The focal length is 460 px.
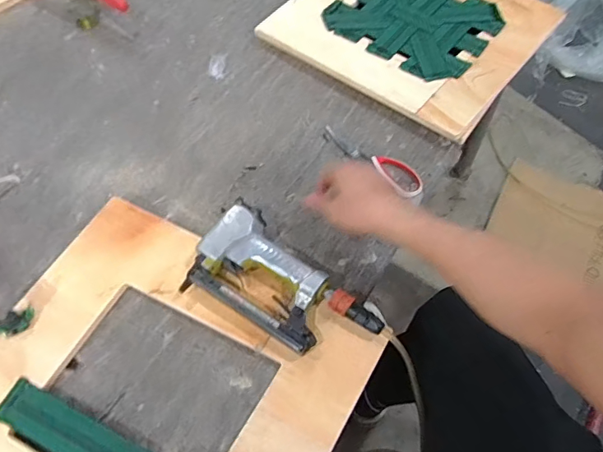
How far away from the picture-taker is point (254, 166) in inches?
29.22

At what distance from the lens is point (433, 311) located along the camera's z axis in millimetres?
584

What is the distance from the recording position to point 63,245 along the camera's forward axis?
0.694 m

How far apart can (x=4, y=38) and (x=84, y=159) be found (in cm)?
33.5

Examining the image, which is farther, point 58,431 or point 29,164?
point 29,164

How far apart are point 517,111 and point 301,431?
4.261ft

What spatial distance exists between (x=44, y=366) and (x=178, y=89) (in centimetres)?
47.9

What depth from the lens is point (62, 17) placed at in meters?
0.964

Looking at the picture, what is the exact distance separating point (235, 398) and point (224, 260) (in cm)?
17.1

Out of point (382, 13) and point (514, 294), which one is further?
point (382, 13)

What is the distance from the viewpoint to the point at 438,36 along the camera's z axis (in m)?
0.824

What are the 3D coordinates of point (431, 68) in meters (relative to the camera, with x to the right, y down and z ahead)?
(0.227, -0.271, 0.785)

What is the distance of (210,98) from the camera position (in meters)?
0.821

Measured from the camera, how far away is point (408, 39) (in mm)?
820

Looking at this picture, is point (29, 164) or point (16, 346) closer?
point (16, 346)

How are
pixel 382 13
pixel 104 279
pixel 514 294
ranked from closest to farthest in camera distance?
pixel 514 294 → pixel 104 279 → pixel 382 13

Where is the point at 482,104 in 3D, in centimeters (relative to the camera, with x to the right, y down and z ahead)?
(30.1, -20.0, 73.8)

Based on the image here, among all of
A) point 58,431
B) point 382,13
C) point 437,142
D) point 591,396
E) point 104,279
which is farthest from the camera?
point 382,13

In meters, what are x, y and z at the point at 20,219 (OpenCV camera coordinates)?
(-0.391, -0.008, 0.719)

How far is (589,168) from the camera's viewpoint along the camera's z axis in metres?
1.331

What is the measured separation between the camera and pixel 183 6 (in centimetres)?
95.1

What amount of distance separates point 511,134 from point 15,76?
4.075 ft

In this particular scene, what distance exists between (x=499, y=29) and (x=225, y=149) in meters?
0.551
